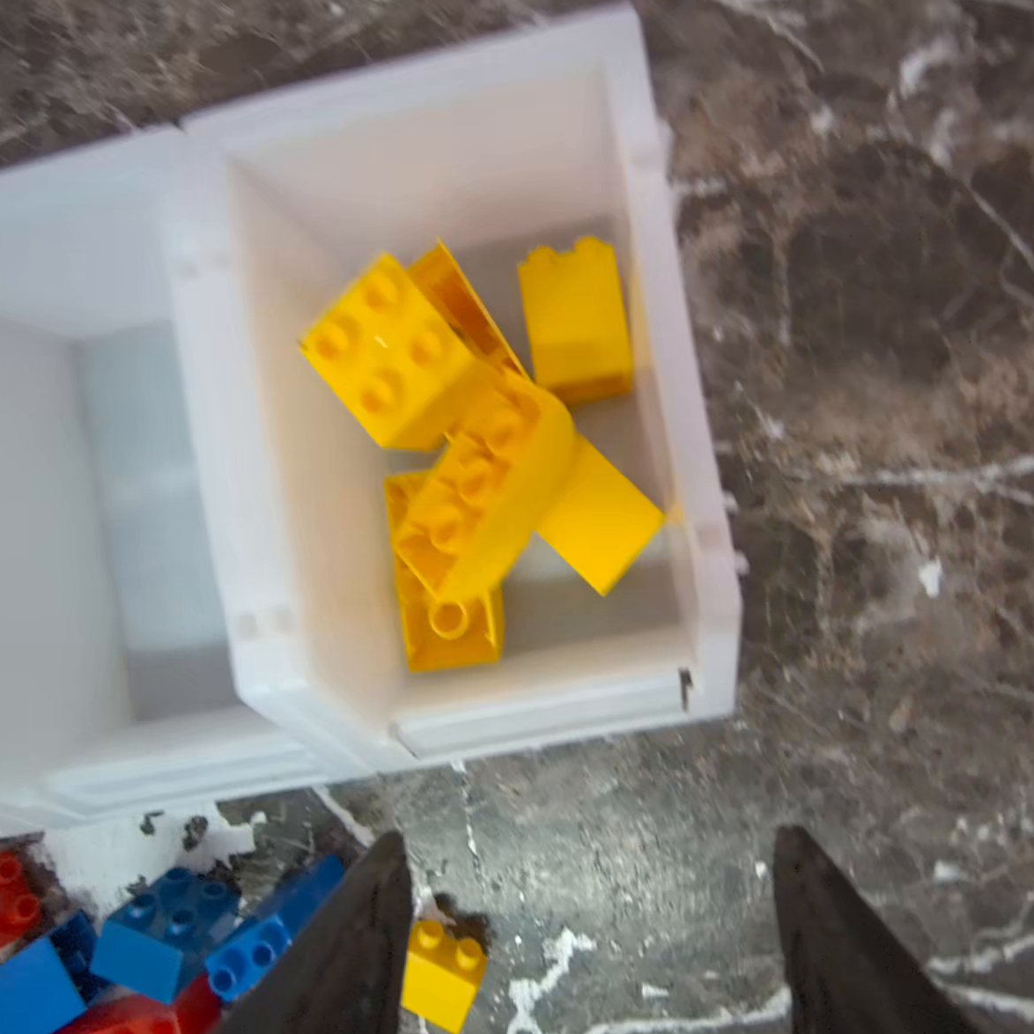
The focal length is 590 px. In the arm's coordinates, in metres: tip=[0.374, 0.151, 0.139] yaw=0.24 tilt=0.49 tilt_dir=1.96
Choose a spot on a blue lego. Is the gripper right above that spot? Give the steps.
Blue lego: at (261, 939)
Going straight down, the gripper lands at: (611, 704)
Offset right in the image ≈ -0.117 m
Offset up in the image ≈ -0.076 m
Image right, in the arm's axes = (cos(yaw), sin(yaw)) = (cos(0.24), sin(0.24)) = (0.971, 0.238)
Image up, in the arm's axes = (-sin(yaw), cos(yaw)) = (-0.238, 0.971)
Move = offset right · image right + offset up · image up = -0.117 · (0.971, 0.238) + (-0.076) · (-0.238, 0.971) = (-0.096, -0.102) m
Target = tip + move = (0.374, 0.151) + (-0.096, -0.102) = (0.278, 0.049) m
Length of the move = √((-0.096)² + (-0.102)²) = 0.140 m
Lined up (within 0.02 m)? 0.140 ≥ 0.02, so no
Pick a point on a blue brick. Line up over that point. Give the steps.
Blue brick: at (43, 987)
Going straight down, the gripper lands at: (611, 704)
Offset right in the image ≈ -0.220 m
Offset up in the image ≈ -0.115 m
Image right, in the arm's axes = (cos(yaw), sin(yaw)) = (cos(0.24), sin(0.24)) = (0.971, 0.238)
Image up, in the arm's axes = (-sin(yaw), cos(yaw)) = (-0.238, 0.971)
Move = offset right · image right + offset up · image up = -0.220 · (0.971, 0.238) + (-0.115) · (-0.238, 0.971) = (-0.186, -0.164) m
Target = tip + move = (0.374, 0.151) + (-0.186, -0.164) = (0.188, -0.013) m
Length of the move = √((-0.186)² + (-0.164)²) = 0.248 m
Lined up before the move (within 0.02 m)? 0.248 ≥ 0.02, so no
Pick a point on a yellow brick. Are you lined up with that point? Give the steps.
Yellow brick: at (572, 286)
Going straight down, the gripper lands at: (611, 704)
Offset right in the image ≈ -0.013 m
Offset up in the image ≈ 0.124 m
Image right, in the arm's axes = (cos(yaw), sin(yaw)) = (cos(0.24), sin(0.24)) = (0.971, 0.238)
Image up, in the arm's axes = (-sin(yaw), cos(yaw)) = (-0.238, 0.971)
Move = offset right · image right + offset up · image up = -0.013 · (0.971, 0.238) + 0.124 · (-0.238, 0.971) = (-0.042, 0.117) m
Target = tip + move = (0.374, 0.151) + (-0.042, 0.117) = (0.332, 0.268) m
Length of the move = √((-0.042)² + 0.117²) = 0.124 m
Lined up (within 0.02 m)? 0.124 ≥ 0.02, so no
